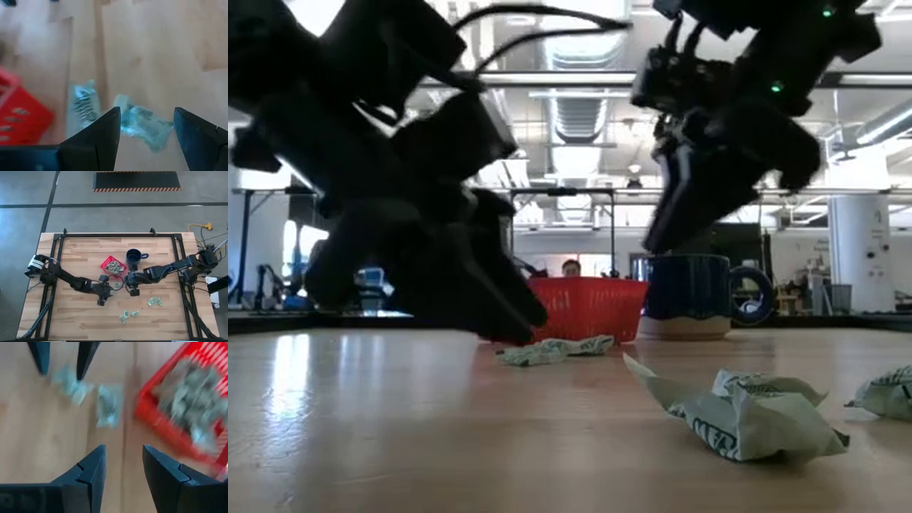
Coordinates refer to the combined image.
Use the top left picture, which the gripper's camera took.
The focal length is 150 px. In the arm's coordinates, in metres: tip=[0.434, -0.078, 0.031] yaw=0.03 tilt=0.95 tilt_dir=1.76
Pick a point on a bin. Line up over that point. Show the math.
Bin: at (9, 118)
Spot straight below the gripper: (150, 119)
Error right in the image ≈ -0.090 m
Error up in the image ≈ -0.005 m
Image right, in the arm's axes = (cos(yaw), sin(yaw)) = (cos(0.03), sin(0.03)) = (1.000, 0.030)
Image up, in the arm's axes = (-sin(yaw), cos(yaw)) = (-0.030, 1.000)
Move = error right × image right + error up × image up = -0.090 × (1.000, 0.030) + (-0.005) × (-0.030, 1.000) = (-0.090, -0.008) m
New position = tip + move = (0.434, -0.078) + (-0.090, -0.008) = (0.344, -0.086) m
Distance to move = √((-0.090)² + (-0.008)²) = 0.090 m
Lined up already (within 0.02 m)? 0.090 ≥ 0.02, so no
